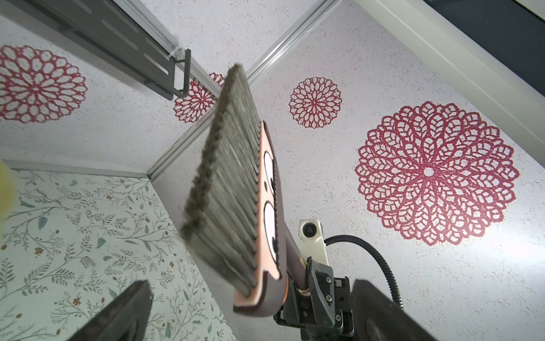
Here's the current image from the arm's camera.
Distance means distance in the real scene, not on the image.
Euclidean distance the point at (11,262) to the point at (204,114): 0.62 metres
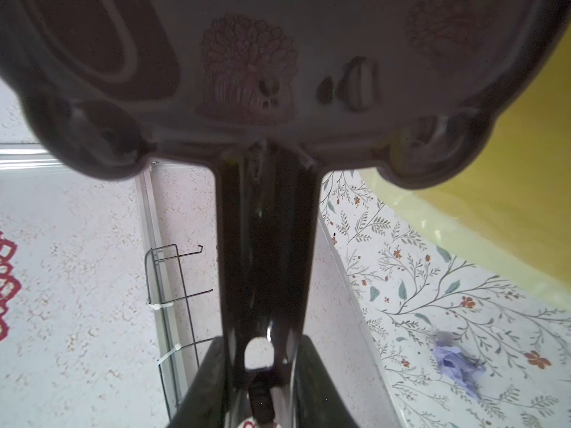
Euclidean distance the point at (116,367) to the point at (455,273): 0.51 metres
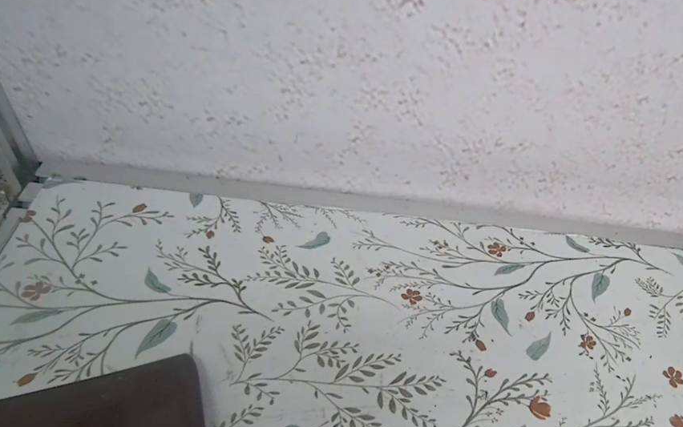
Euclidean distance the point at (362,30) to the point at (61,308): 0.28 metres
